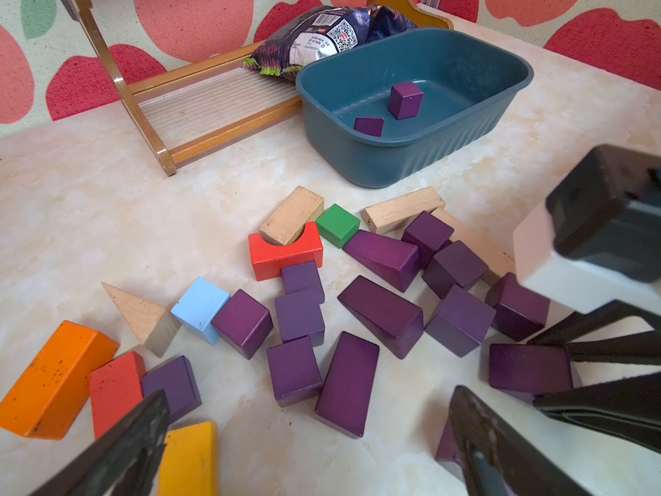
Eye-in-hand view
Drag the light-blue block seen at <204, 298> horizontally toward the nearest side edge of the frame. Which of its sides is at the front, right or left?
left
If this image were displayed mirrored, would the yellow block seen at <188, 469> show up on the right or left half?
right
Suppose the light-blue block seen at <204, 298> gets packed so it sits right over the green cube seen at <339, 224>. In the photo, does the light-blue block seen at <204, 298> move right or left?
right
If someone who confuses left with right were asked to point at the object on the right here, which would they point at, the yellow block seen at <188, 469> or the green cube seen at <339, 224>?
the yellow block
